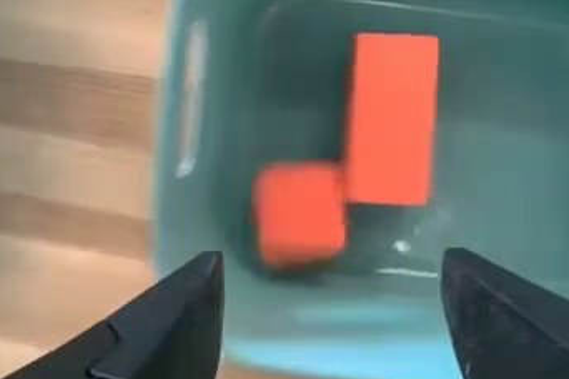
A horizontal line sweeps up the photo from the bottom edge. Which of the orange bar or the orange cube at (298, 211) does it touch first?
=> The orange cube
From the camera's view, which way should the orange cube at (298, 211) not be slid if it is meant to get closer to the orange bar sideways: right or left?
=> Left
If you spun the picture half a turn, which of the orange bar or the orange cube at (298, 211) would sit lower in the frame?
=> The orange bar
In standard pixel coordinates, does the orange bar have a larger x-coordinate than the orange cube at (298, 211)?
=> Yes
